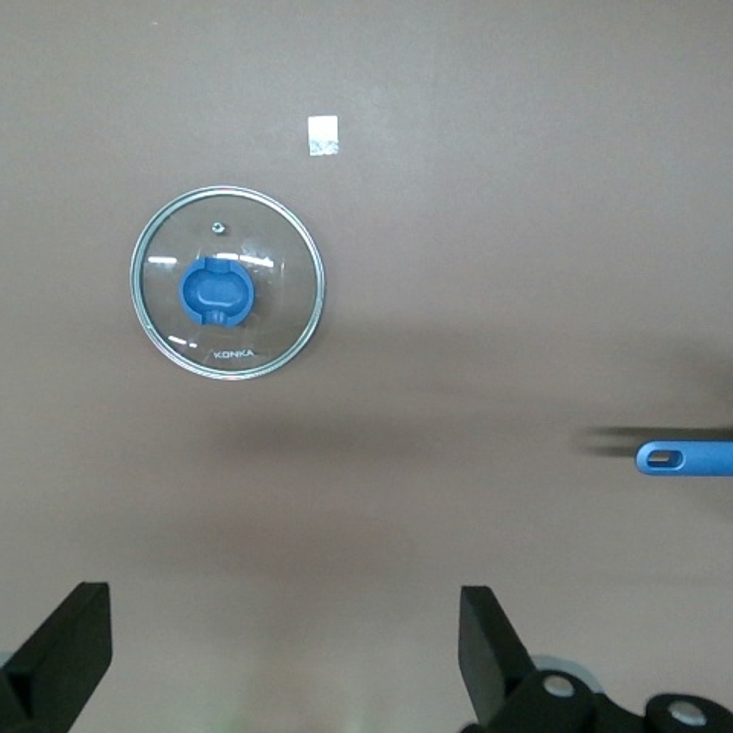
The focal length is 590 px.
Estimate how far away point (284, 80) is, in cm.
48.8
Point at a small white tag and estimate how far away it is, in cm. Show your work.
Position in the image: (321, 136)
Edge pixels: (322, 117), (325, 155)
Apparent span = √((325 - 322)² + (155 - 117)²) = 38 px
Real span ≈ 3.1 cm
Depth = focal length × real span / apparent span = 590 × 3.1 / 38 = 48.1 cm
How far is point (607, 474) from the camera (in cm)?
57.4
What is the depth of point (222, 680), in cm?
64.3
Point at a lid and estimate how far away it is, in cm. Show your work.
Position in the image: (226, 300)
Edge pixels: (132, 282), (322, 282)
Apparent span = 322 - 132 = 190 px
Real span ≈ 17.0 cm
Depth = focal length × real span / apparent span = 590 × 17.0 / 190 = 52.8 cm
